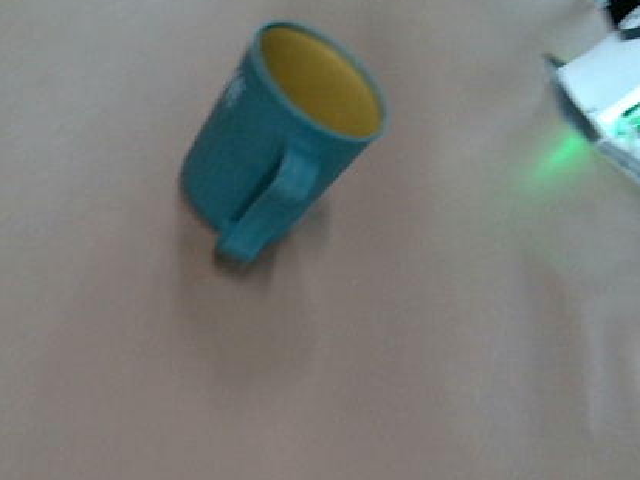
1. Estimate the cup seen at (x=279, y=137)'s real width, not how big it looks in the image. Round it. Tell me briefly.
Width-wise, the cup seen at (x=279, y=137) comes in at 3in.
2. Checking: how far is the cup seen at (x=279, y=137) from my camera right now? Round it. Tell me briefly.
The estimated depth of the cup seen at (x=279, y=137) from the camera is 11in.
